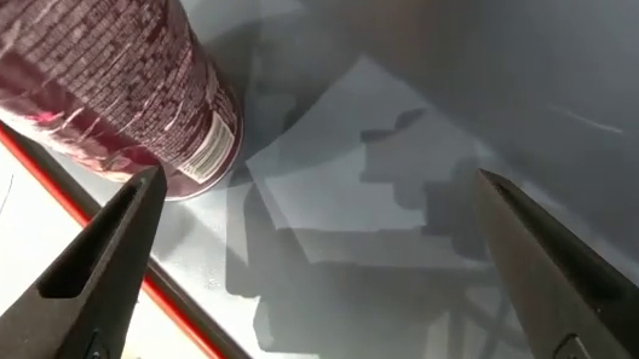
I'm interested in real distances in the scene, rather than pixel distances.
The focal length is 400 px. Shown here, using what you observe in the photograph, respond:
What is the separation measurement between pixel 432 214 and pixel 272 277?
82mm

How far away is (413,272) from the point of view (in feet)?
0.61

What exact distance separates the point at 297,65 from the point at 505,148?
112 millimetres

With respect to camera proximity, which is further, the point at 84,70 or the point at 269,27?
the point at 269,27

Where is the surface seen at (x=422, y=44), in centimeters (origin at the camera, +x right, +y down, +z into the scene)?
(5.3, -7.0, 21.0)

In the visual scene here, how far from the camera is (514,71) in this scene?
208mm

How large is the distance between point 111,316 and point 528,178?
0.622 feet

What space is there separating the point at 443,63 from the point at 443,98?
0.062 ft

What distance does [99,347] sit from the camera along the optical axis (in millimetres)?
76

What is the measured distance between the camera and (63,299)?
2.80 inches

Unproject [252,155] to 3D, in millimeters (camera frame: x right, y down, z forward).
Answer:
(-34, -12, 196)

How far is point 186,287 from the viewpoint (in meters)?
0.18

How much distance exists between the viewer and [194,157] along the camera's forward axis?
0.498 feet

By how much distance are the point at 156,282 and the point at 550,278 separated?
0.16m

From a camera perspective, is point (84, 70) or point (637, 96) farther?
point (637, 96)

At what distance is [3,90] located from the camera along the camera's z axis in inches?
3.08

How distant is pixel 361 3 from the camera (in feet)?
0.70

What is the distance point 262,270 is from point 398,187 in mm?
77

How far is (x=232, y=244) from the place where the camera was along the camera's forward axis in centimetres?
18.6

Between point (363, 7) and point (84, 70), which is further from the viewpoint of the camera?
point (363, 7)

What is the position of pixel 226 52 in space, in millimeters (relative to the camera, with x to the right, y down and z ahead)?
(-49, -67, 207)
